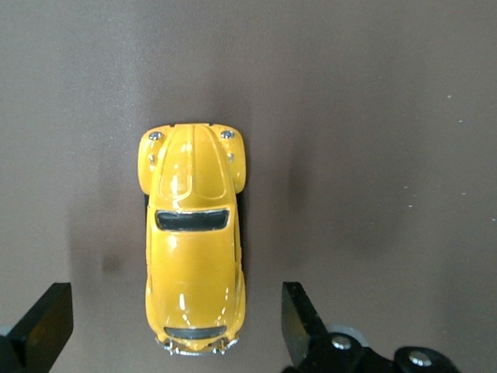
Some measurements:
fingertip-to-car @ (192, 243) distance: 34 mm
